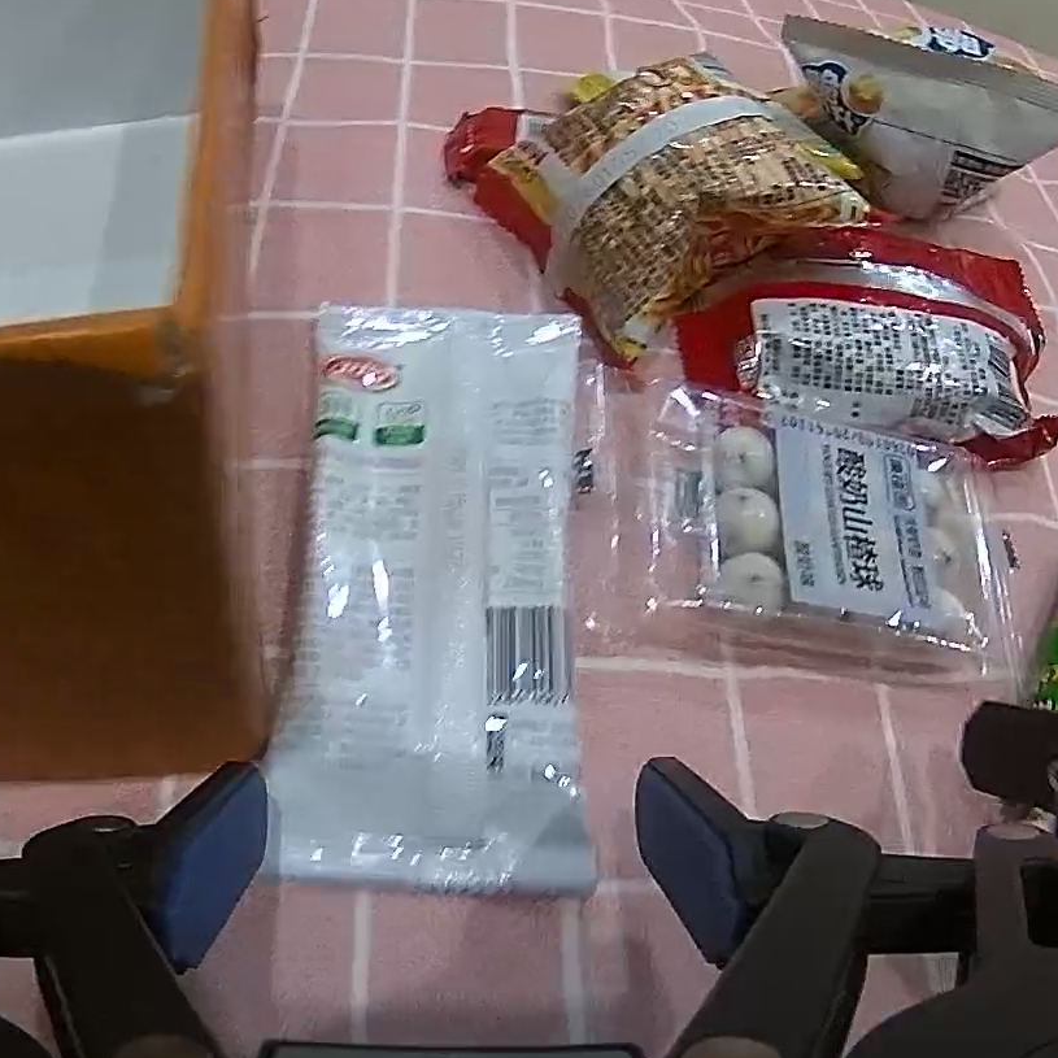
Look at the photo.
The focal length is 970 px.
### Of the left or right border of the picture, which does the grey bag at pixel (940, 112) sit nearer to?
right

### If you ran np.fliplr on the photo, which side would the red packet at pixel (874, 344) appear on, right or left?
left

### If this image were projected onto a thin translucent screen, which side of the red packet at pixel (874, 344) would the long white packet at pixel (431, 577) seem to be on, left or right, to someone standing beside the projector?
left

